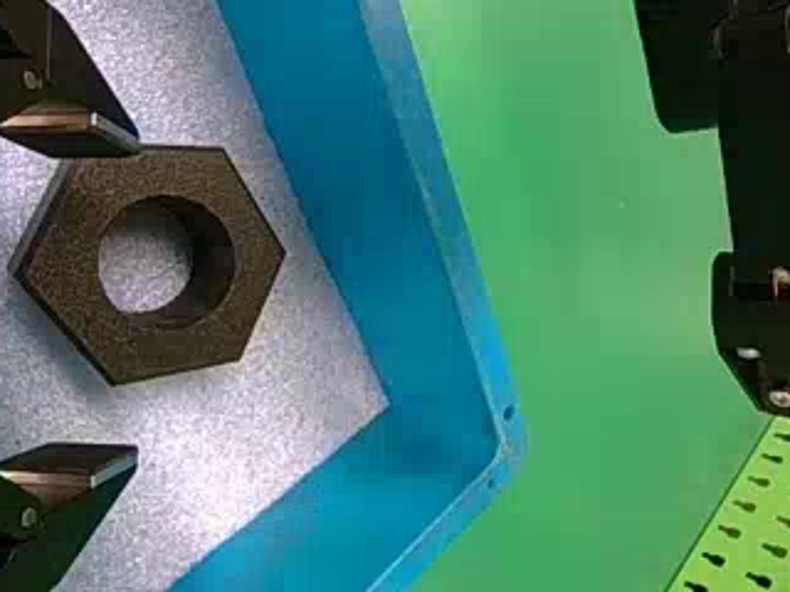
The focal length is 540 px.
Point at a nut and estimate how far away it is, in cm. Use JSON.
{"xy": [253, 252], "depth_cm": 22.5}
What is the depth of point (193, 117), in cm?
24.1
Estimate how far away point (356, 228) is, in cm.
25.5
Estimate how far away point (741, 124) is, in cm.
10.2
